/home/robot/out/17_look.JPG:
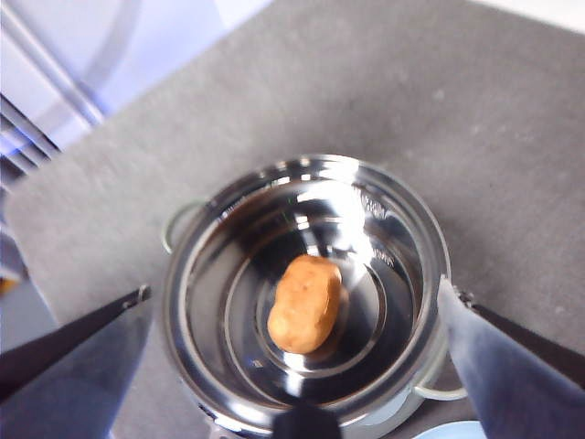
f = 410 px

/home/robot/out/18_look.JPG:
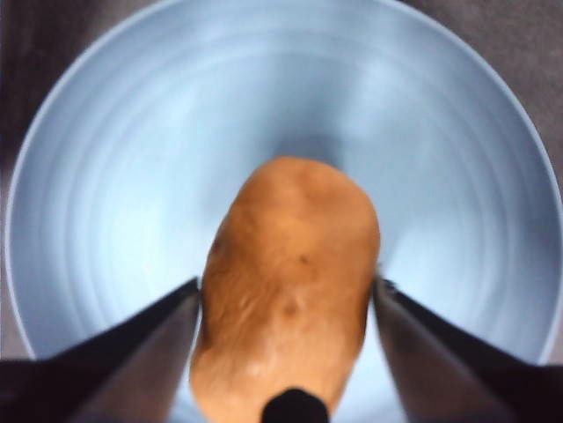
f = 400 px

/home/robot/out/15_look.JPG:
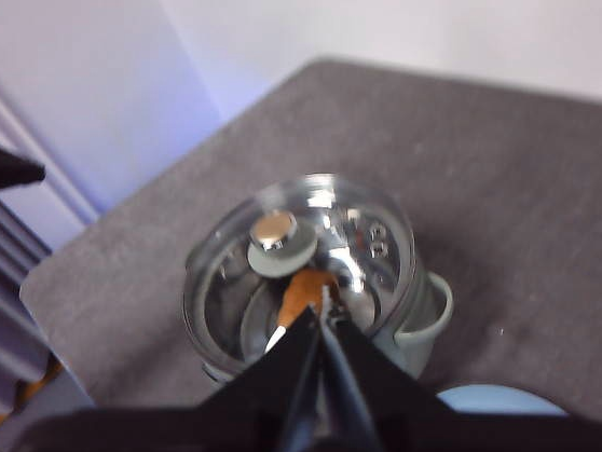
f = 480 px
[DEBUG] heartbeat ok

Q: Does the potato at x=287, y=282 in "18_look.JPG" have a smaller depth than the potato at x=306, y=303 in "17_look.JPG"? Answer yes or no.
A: yes
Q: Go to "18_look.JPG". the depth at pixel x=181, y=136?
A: 15.2 cm
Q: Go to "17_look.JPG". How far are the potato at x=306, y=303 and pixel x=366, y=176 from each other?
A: 12.2 cm
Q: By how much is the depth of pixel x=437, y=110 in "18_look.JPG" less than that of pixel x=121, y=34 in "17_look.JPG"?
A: 109.2 cm
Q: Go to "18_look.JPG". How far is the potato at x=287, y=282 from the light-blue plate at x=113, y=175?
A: 8.9 cm
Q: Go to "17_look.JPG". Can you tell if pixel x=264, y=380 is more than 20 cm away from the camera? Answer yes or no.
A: yes
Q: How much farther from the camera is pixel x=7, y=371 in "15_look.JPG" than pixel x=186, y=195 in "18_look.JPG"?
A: 146.6 cm
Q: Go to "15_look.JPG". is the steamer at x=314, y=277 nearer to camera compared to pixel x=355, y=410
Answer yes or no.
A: no
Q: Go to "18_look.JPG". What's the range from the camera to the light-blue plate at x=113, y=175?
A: 15.3 cm
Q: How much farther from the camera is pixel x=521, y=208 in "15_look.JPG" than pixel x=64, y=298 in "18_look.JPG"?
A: 45.2 cm
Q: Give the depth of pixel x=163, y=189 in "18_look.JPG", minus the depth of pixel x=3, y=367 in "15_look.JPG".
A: -144.6 cm
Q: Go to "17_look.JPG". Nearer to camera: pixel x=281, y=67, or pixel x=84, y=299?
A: pixel x=84, y=299
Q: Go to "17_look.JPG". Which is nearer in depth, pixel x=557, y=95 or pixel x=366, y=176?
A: pixel x=366, y=176
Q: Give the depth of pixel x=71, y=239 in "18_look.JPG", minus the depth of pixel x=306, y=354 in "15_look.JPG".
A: 5.5 cm
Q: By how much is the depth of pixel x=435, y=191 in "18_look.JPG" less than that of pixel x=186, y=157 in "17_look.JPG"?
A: 46.7 cm
